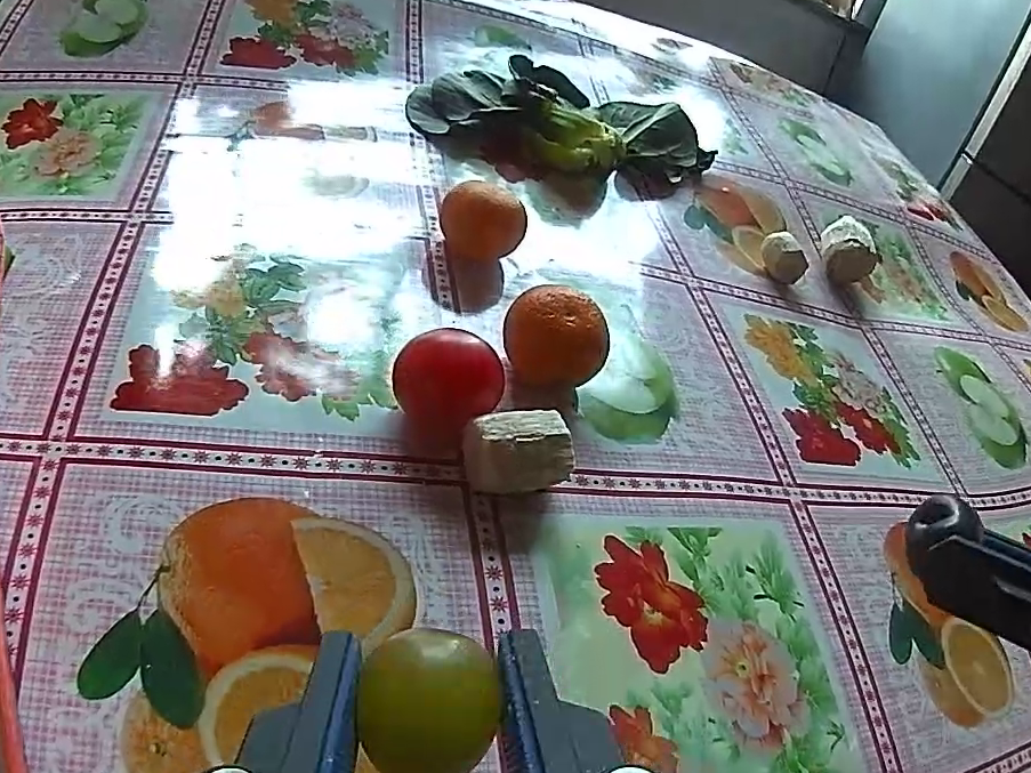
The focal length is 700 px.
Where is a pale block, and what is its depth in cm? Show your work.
Location: (520, 449)
Edge pixels: (463, 455), (572, 449)
Size in pixels = √((572 - 463)² + (455 - 449)²) = 109 px
Physical size ≈ 3.1 cm
Distance from the camera = focal length × physical size / size in pixels = 700 × 3.1 / 109 = 19.9 cm
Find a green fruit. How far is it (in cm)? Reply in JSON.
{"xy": [428, 706], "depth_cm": 10.9}
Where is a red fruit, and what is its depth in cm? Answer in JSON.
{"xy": [448, 378], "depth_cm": 19.9}
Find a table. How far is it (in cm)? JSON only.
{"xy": [748, 452], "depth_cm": 24.4}
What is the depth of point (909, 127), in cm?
118.9
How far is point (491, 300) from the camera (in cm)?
26.4
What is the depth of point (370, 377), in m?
0.23
